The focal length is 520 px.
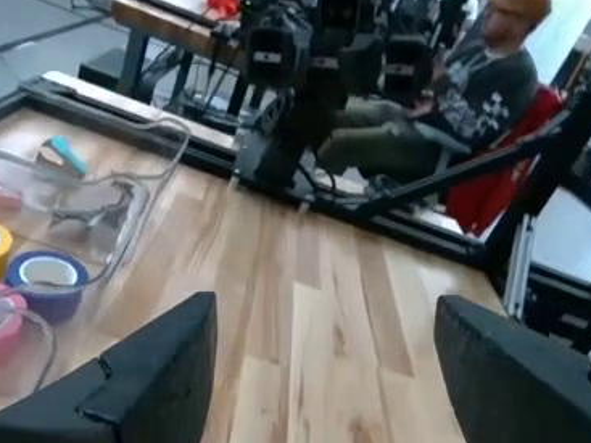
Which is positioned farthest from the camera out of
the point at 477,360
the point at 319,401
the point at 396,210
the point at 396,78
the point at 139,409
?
the point at 396,210

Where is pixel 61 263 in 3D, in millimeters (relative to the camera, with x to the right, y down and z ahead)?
(-198, 36, 436)

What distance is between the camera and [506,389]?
0.080 metres

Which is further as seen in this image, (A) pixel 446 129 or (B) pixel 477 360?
(A) pixel 446 129

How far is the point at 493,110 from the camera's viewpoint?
216.0 cm

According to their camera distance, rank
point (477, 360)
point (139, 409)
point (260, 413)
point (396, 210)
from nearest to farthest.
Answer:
point (139, 409), point (477, 360), point (260, 413), point (396, 210)

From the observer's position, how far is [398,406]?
19.10 inches

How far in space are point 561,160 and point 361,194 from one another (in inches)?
11.92

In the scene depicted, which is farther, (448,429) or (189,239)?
(189,239)

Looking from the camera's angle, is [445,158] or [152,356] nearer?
[152,356]

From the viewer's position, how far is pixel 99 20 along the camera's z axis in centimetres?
407.5

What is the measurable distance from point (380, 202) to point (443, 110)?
1607mm

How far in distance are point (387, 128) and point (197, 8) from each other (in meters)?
0.931

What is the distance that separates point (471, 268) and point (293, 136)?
0.356 m

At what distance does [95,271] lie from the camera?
487 millimetres

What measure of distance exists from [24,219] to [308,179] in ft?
1.345

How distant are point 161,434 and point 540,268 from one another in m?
0.951

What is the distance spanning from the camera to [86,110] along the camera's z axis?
74.6 centimetres

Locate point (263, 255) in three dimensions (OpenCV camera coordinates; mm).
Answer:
(-39, 41, 628)

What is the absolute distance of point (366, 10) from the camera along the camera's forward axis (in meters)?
0.571

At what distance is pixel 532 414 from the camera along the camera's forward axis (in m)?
0.073

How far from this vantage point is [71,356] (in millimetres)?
392

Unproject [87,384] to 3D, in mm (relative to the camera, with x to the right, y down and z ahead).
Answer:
(-27, 21, 66)
